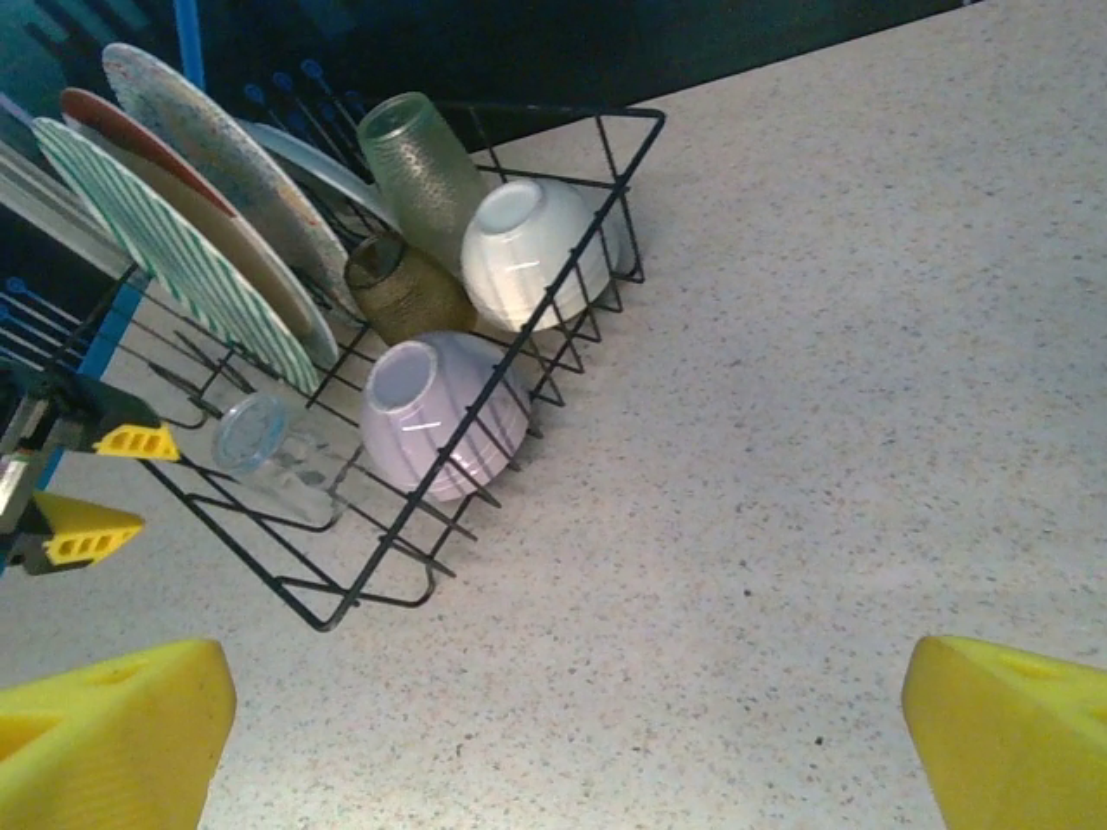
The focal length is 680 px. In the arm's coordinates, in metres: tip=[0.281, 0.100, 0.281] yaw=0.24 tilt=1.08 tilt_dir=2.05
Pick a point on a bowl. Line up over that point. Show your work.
Bowl: at (428, 379)
Going straight down, the gripper lands at: (809, 799)
Gap right in the image ≈ -0.163 m
Gap up in the image ≈ 0.218 m
Image right, in the arm's axes = (cos(yaw), sin(yaw)) = (cos(0.24), sin(0.24)) = (0.971, 0.238)
Image up, in the arm's axes = (-sin(yaw), cos(yaw)) = (-0.238, 0.971)
Move = gap right × image right + gap up × image up = -0.163 × (0.971, 0.238) + 0.218 × (-0.238, 0.971) = (-0.210, 0.173) m
Goal = tip + move = (0.281, 0.100) + (-0.210, 0.173) = (0.071, 0.273) m
Distance to move = √((-0.210)² + 0.173²) = 0.272 m
Lined up to begin with (within 0.02 m)? 0.272 ≥ 0.02, so no
